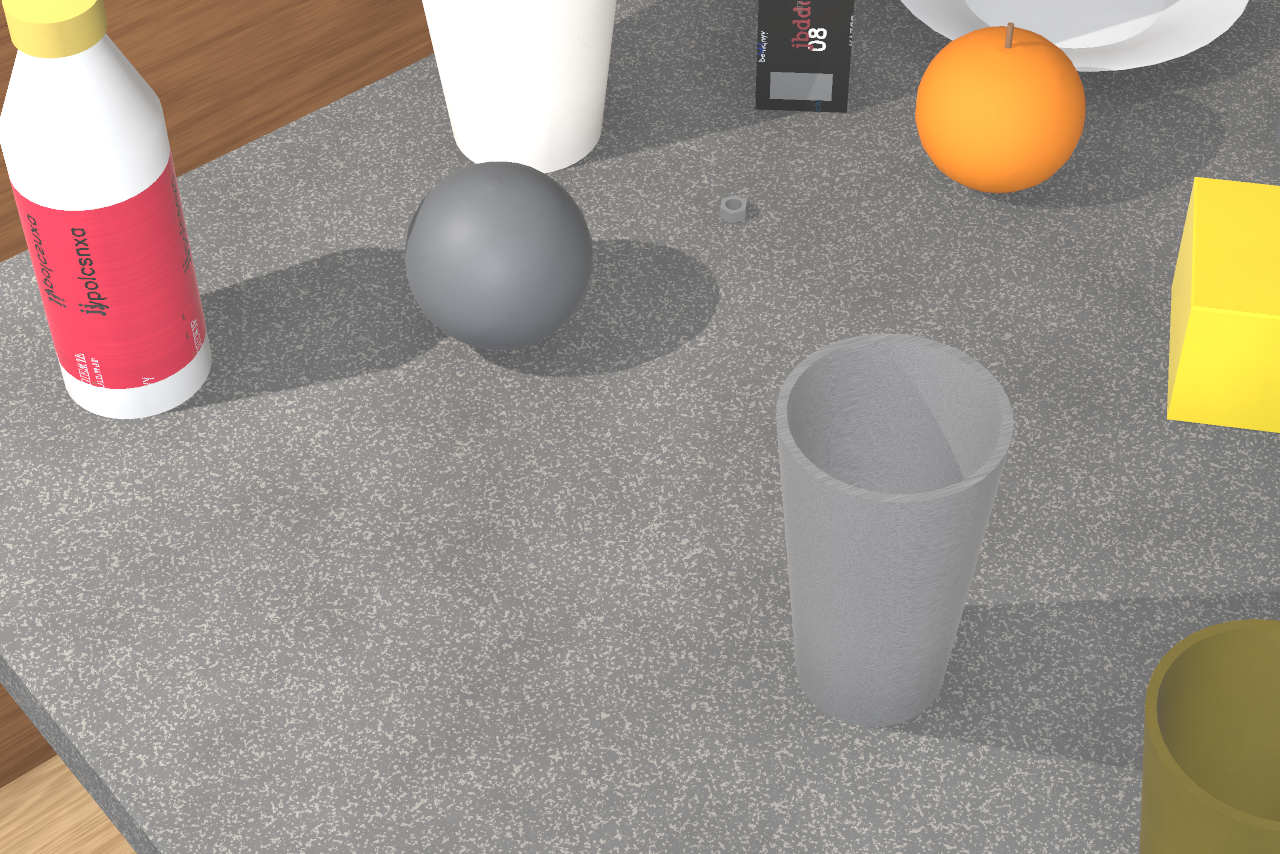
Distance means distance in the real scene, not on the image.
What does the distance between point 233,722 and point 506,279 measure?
178mm

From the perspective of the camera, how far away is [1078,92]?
0.860 m

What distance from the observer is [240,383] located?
0.820 meters

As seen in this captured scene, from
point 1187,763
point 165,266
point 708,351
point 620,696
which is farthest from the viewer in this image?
point 708,351

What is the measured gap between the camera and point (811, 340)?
832mm

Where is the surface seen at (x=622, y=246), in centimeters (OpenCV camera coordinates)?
(-0.7, -6.8, 86.9)

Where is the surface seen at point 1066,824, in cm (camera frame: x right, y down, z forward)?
(12.7, 11.9, 68.5)

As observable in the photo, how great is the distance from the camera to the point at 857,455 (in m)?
0.695

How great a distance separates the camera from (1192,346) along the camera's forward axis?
77.5 cm

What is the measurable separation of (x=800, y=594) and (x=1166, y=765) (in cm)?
13.0

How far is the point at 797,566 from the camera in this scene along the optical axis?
2.208 ft

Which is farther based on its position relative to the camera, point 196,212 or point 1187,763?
point 196,212

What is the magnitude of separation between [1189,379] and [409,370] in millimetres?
273

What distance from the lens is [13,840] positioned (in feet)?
4.830

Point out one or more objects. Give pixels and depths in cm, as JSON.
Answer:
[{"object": "cup", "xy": [881, 547], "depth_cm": 63.9}, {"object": "ball", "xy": [498, 255], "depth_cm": 78.3}]

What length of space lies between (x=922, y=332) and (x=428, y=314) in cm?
17.9

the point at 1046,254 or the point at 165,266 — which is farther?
the point at 1046,254

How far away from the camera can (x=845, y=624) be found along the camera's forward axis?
2.207 feet
